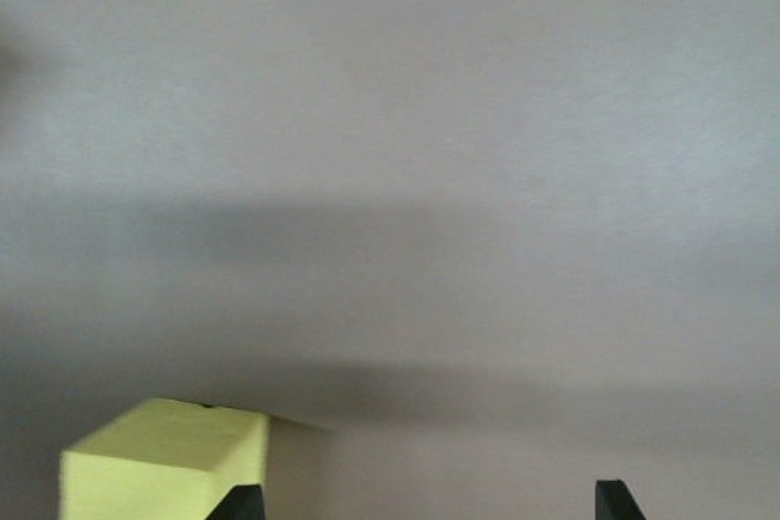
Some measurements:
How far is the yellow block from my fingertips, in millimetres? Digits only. 126
